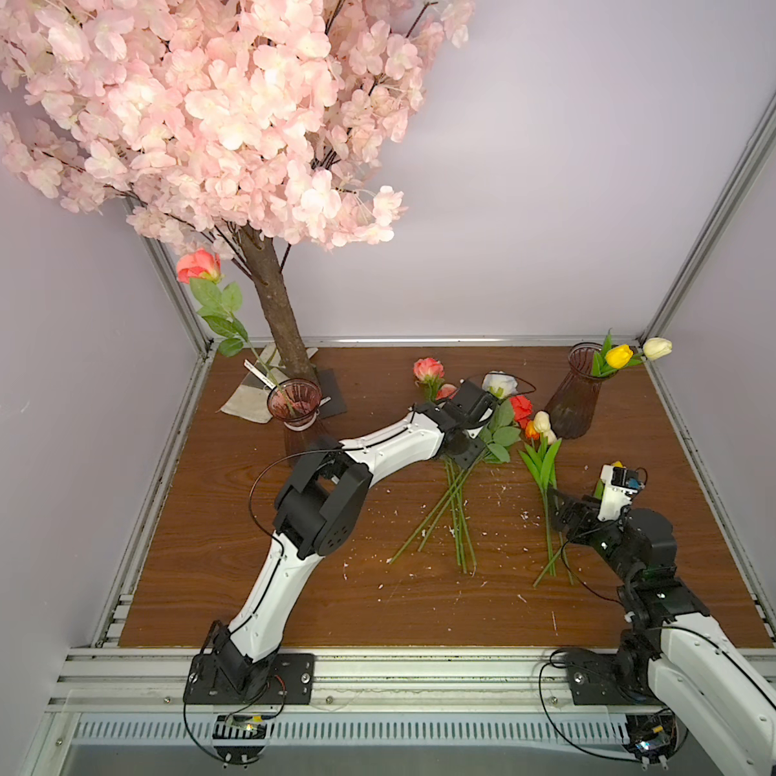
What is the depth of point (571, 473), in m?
0.99
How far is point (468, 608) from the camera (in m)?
0.82
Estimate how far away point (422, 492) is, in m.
0.96
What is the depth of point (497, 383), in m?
1.07
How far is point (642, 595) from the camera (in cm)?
63.2
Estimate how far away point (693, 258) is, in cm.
103.6
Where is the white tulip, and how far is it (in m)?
(656, 348), 0.821 m
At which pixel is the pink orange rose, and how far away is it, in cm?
(218, 302), 78.7 cm
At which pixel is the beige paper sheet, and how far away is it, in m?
(246, 399), 1.120 m
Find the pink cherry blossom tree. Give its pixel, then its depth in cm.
(255, 163), 52.5 cm
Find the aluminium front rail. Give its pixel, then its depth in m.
(498, 680), 0.760 m
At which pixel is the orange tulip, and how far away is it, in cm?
(531, 429), 101.6 cm
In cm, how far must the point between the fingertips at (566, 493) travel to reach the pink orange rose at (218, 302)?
69.9
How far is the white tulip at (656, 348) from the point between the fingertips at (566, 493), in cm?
30.2
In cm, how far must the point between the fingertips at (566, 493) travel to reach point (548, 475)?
9.7
